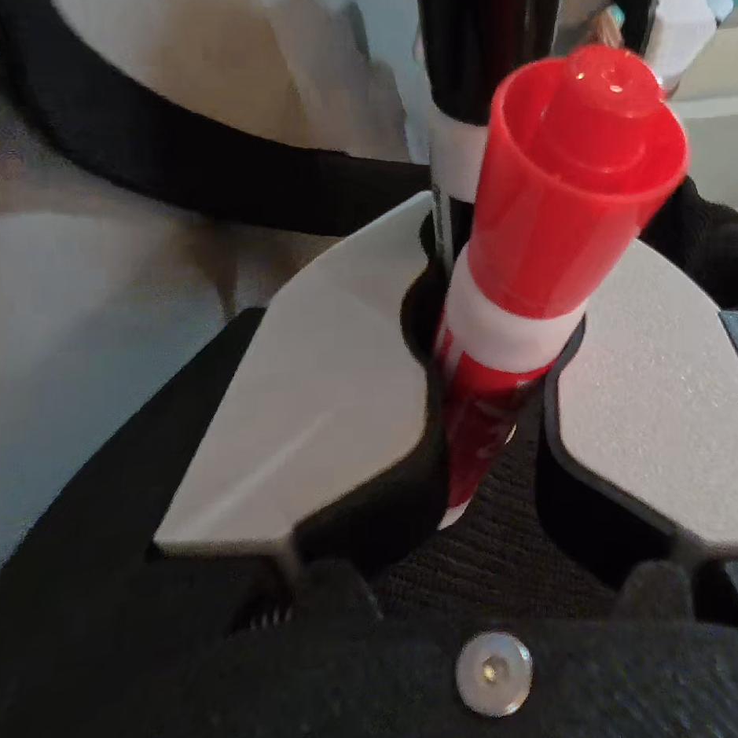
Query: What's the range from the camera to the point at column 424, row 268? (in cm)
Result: 10.1 cm
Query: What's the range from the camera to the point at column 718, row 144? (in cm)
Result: 273.6 cm
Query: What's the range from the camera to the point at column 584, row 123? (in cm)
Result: 4.9 cm
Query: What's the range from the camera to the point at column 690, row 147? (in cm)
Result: 277.4 cm
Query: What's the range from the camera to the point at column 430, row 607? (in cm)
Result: 26.1 cm
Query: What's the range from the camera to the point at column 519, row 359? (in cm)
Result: 8.2 cm
